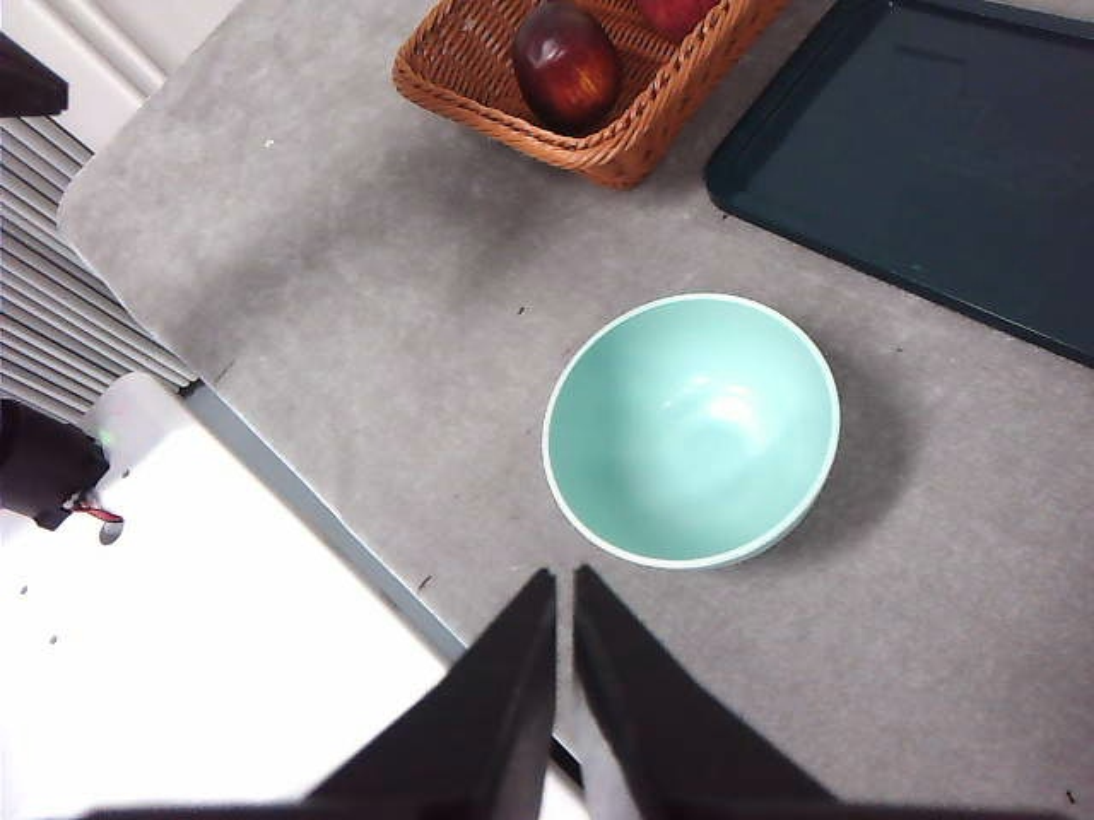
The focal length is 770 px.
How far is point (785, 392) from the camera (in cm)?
34.6
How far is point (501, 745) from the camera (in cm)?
7.4
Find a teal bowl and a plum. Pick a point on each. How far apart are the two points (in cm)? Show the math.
Teal bowl: at (693, 429), depth: about 36.5 cm
Plum: at (564, 58), depth: about 41.9 cm
Offset in the image plane: about 20.9 cm
Depth offset = 41.9 - 36.5 = 5.4 cm
Distance = sqrt(offset in the image plane^2 + depth offset^2) = sqrt(20.9^2 + 5.4^2) = 21.6 cm
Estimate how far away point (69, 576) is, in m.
0.485
